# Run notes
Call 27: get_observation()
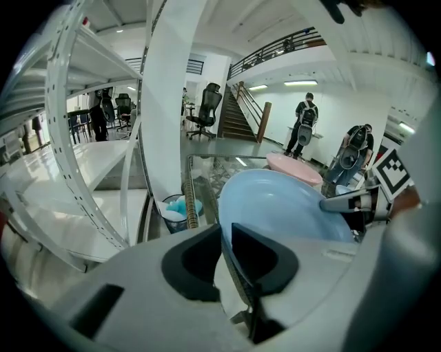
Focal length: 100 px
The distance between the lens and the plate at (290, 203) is 15.1 cm.
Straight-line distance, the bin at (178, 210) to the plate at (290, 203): 59.7 cm.
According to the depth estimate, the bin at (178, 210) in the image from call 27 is 57.2 cm from the camera.
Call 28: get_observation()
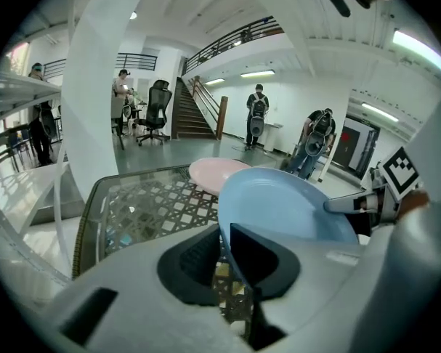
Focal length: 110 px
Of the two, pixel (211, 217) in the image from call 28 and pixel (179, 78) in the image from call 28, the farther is pixel (179, 78) in the image from call 28.
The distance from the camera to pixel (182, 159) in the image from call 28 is 147.6 cm.
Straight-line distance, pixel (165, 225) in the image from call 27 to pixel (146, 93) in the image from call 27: 84.6 cm.
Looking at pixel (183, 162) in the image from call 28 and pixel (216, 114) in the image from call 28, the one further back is pixel (216, 114) in the image from call 28.
